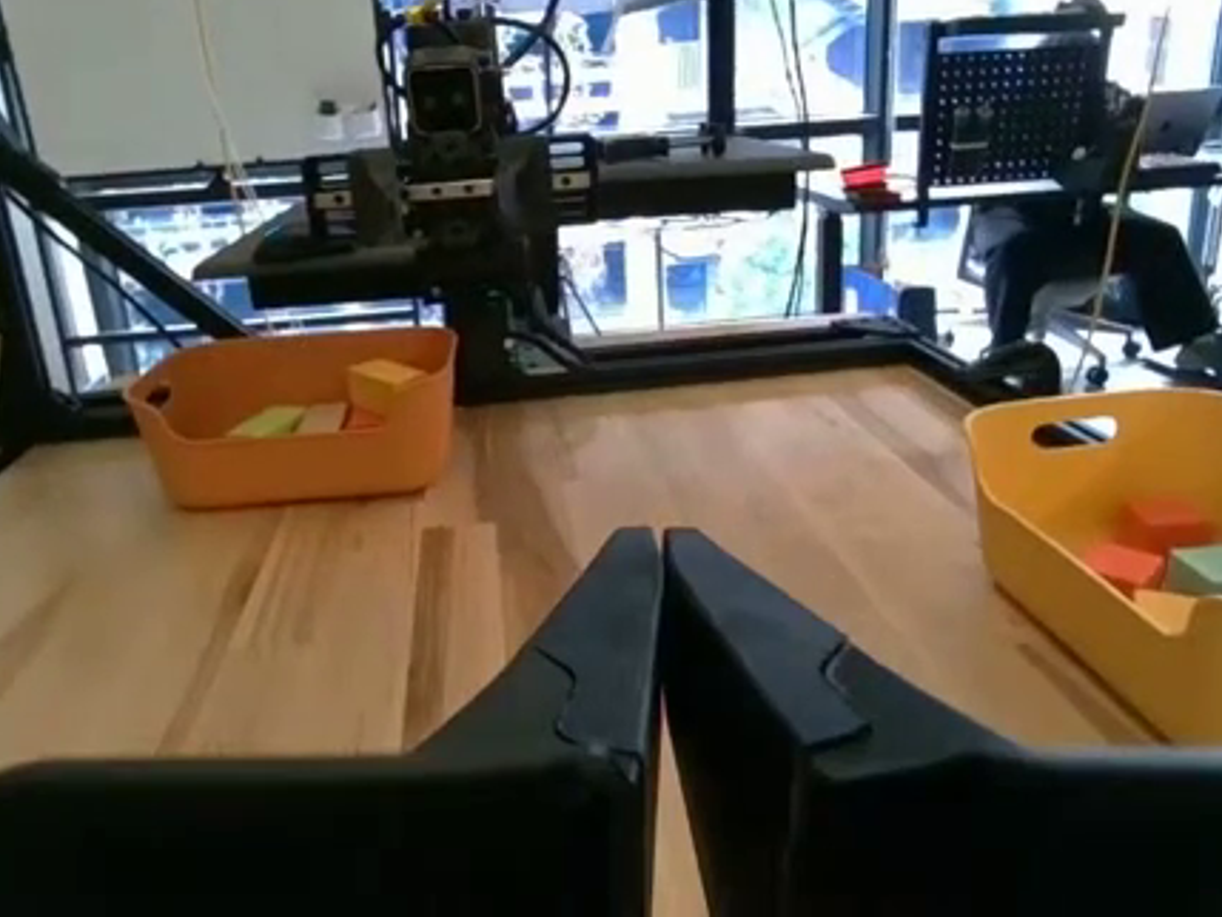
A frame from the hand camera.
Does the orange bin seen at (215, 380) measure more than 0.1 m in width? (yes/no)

Yes.

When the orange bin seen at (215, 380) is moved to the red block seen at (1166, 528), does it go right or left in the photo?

Right.

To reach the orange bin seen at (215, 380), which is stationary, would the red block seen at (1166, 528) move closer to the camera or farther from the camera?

Farther.

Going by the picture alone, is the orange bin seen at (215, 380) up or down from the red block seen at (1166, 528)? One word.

Up.

